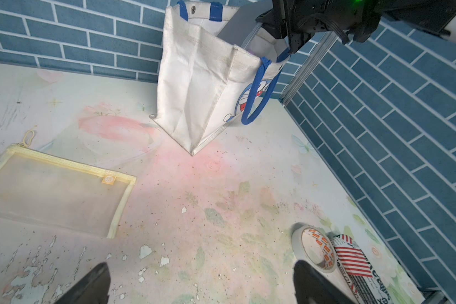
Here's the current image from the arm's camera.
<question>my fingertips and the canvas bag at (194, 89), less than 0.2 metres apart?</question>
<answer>No.</answer>
